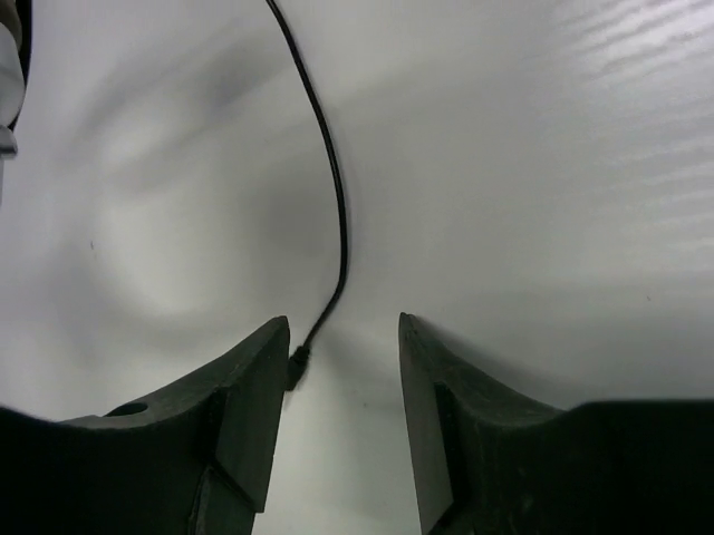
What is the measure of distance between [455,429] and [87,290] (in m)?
0.289

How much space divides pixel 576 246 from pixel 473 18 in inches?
2.76

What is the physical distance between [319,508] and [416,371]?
11.3 centimetres

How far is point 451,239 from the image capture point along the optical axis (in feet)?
0.451

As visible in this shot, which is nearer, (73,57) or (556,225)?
(556,225)

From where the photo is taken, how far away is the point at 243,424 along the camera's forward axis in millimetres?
95

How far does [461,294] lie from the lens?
138mm

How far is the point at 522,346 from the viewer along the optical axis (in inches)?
5.11

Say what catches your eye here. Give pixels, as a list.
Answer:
- thin black cable (337, 180)

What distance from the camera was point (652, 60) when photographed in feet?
0.335

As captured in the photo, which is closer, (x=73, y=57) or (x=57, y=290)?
(x=73, y=57)

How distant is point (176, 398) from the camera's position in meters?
0.082

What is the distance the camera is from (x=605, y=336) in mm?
117

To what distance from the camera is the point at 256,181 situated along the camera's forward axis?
182 millimetres

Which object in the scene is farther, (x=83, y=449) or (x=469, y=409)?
(x=469, y=409)

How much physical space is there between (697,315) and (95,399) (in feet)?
1.117

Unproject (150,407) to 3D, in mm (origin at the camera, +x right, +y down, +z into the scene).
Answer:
(-37, 24, 77)

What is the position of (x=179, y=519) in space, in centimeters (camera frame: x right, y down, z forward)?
(-2.8, 3.8, 6.7)
